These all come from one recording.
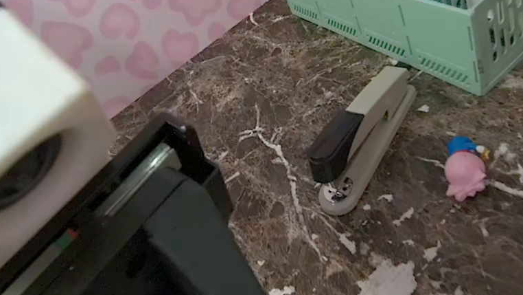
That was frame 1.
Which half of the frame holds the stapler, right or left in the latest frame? Right.
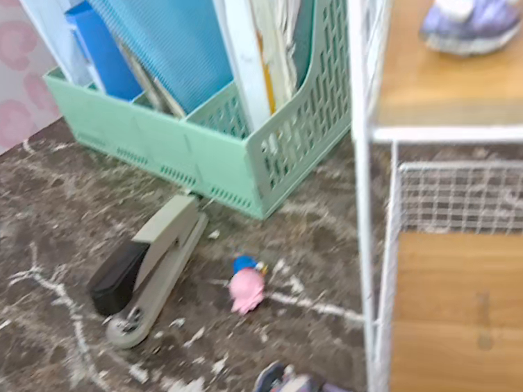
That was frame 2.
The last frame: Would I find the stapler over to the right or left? Left.
